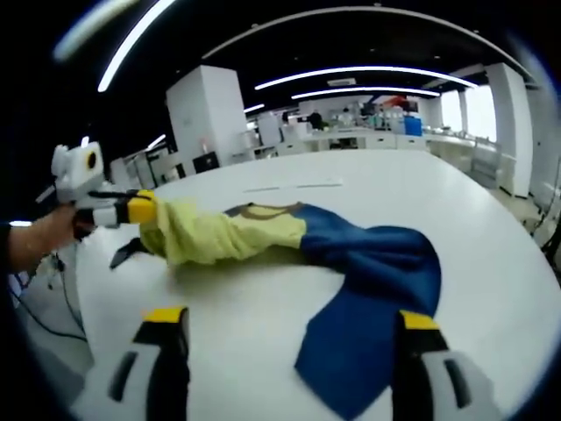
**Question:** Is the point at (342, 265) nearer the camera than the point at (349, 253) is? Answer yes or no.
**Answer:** No

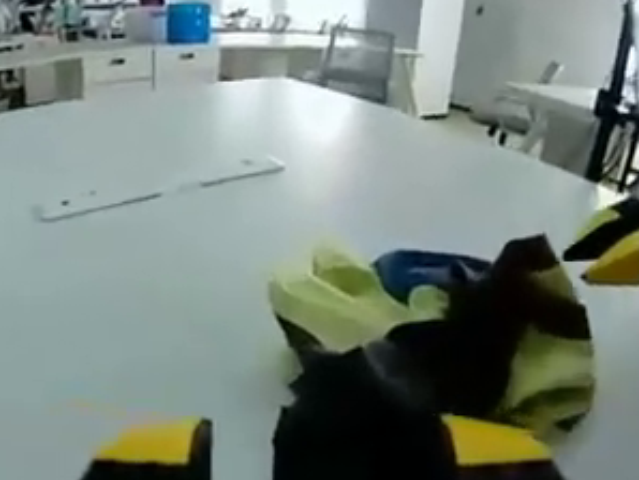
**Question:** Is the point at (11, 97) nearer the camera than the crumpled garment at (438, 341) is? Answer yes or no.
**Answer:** No

